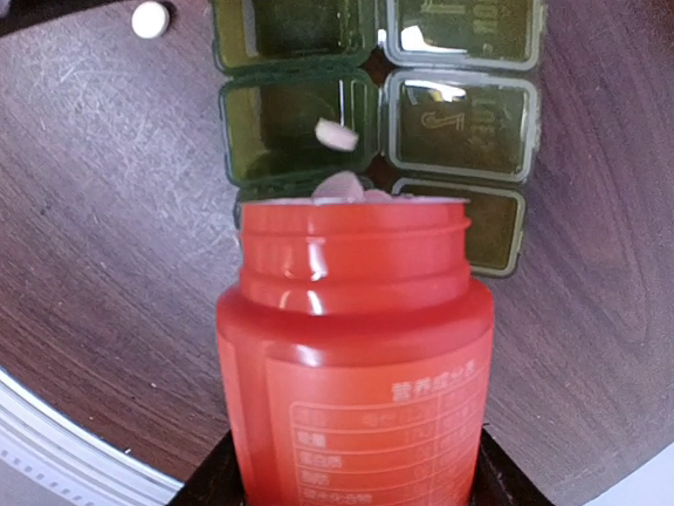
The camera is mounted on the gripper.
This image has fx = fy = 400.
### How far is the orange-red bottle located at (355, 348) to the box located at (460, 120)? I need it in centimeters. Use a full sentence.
The estimated distance from the box located at (460, 120) to the orange-red bottle located at (355, 348) is 6.7 cm.

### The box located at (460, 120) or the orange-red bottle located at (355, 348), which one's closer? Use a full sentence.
Of the orange-red bottle located at (355, 348) and the box located at (460, 120), the lower depth value goes to the orange-red bottle.

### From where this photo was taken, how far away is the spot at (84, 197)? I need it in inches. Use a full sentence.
The distance between the lens and the spot at (84, 197) is 4.9 in.

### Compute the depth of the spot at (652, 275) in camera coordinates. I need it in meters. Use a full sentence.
Along the camera's viewing axis, the spot at (652, 275) is 0.163 m out.

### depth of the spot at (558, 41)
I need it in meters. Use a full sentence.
The distance between the lens and the spot at (558, 41) is 0.108 m.

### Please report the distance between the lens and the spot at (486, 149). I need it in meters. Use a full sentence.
The estimated depth of the spot at (486, 149) from the camera is 0.093 m.

